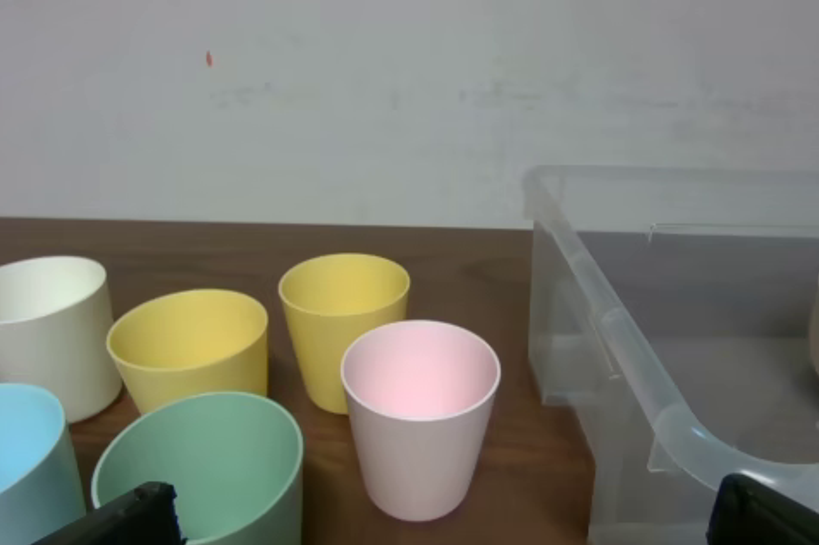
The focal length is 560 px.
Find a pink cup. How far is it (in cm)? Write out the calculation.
Location: (420, 363)
Edges: (383, 509), (433, 323)
Size in pixels = √((433 − 383)² + (509 − 323)²) = 193 px
Real size ≈ 9.8 cm
Depth = focal length × real size / size in pixels = 560 × 9.8 / 193 = 28.4 cm
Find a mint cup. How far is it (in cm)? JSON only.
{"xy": [217, 446], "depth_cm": 25.3}
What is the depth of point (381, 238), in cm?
57.9
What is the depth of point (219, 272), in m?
0.51
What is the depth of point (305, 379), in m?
0.35
